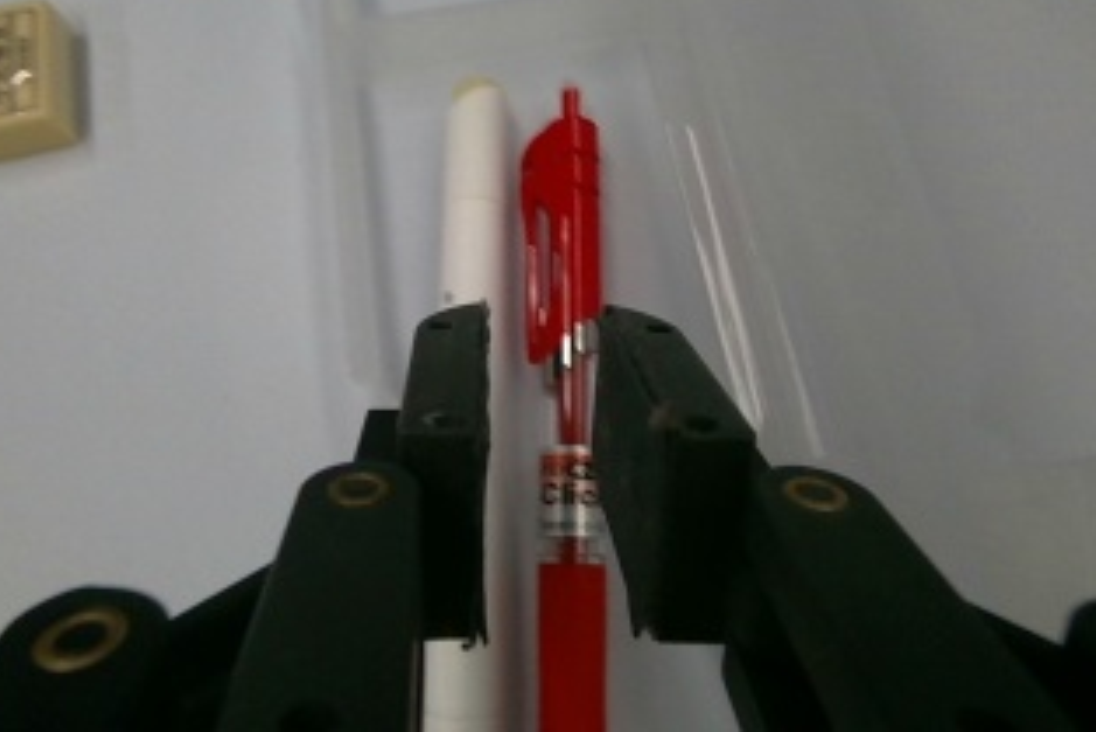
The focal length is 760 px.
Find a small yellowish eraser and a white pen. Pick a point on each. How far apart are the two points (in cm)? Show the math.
Small yellowish eraser: pixel (15, 117), depth ≈ 16.4 cm
White pen: pixel (467, 670), depth ≈ 10.4 cm
Gap across the image ≈ 13.4 cm
Depth gap = 16.4 − 10.4 = 6.0 cm
Distance = √(gap across the image² + depth gap²) = √(13.4² + 6.0²) = 14.7 cm
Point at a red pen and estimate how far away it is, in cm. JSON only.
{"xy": [562, 162], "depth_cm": 14.6}
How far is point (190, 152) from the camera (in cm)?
17.2
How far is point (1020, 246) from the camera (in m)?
0.151
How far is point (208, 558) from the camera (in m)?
0.144
